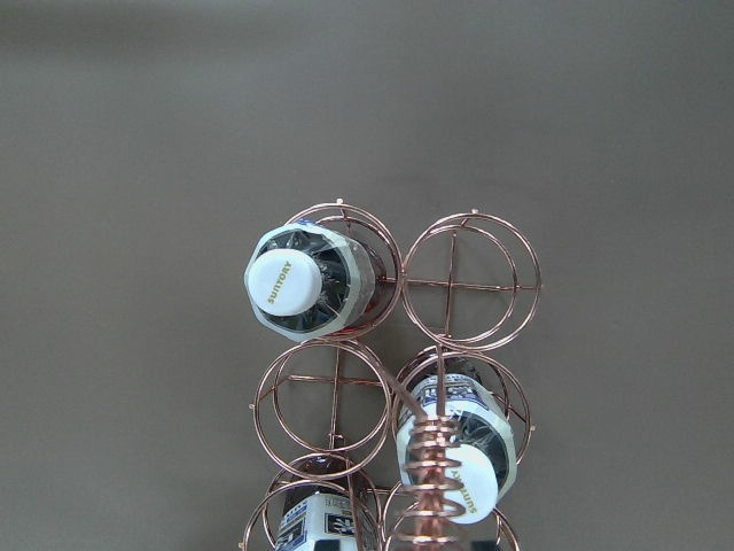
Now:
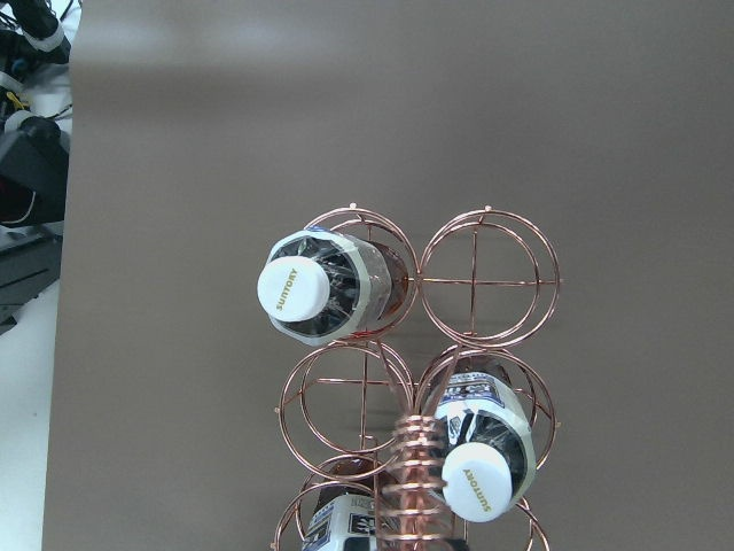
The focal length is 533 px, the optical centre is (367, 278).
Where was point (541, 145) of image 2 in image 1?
[522, 145]
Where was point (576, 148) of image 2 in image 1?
[556, 150]
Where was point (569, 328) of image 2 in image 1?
[545, 332]
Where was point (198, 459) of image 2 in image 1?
[160, 458]
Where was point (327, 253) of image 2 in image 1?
moved
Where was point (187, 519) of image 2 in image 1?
[146, 521]
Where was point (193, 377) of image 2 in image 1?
[157, 372]
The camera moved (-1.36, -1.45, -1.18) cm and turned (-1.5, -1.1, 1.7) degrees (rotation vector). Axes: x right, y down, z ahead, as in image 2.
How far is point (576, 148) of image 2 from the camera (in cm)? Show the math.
Match in image 1: (556, 150)
Lens distortion: small
With the camera's turn undone = (556, 150) rotated by (1.5, 1.1, -1.7) degrees = (565, 128)
Parallax in y = 128 - 148 = -20 px
Pixels from centre = 128 - 278 = -150 px
Depth = (focal length * move down - pixels from centre * move ahead) / parallax = (533 * (-1.45) - (-150) * (-1.18)) / (-20) = (-772.85 - 177) / (-20) = -949.85 / (-20) = 47.5 cm
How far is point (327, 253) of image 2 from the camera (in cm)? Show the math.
Match in image 1: it moved, so can't triangulate
Depth by eye ≈ 26.9 cm
